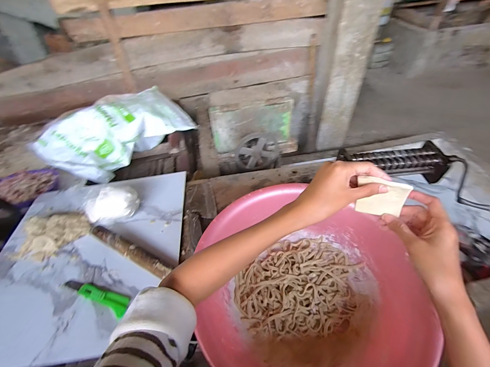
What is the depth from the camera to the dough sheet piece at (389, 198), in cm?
32.7
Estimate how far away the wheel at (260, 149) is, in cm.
108.3
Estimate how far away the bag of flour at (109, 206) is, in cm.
68.5
